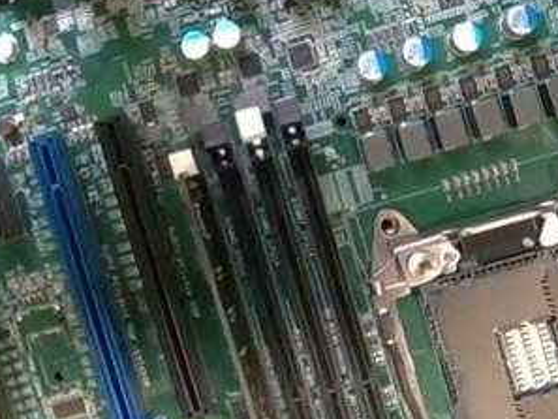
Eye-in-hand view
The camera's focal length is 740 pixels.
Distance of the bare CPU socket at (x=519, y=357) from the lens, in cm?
22.4 cm
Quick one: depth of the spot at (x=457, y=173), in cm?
21.9 cm
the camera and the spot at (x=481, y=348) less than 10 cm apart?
no
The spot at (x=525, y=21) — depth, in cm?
20.7 cm
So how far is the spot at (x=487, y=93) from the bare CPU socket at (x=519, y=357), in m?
0.077 m
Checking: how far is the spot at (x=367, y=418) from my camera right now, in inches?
8.7 in
